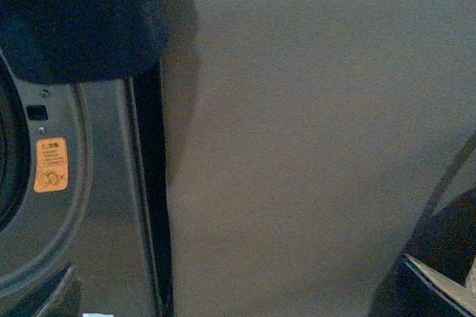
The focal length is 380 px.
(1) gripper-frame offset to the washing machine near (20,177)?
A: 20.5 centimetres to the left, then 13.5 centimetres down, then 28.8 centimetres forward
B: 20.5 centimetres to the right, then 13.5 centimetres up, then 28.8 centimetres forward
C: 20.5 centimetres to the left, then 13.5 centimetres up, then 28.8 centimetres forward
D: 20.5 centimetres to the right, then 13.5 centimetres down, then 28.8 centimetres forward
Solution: A
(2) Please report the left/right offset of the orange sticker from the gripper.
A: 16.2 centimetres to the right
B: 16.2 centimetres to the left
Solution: B
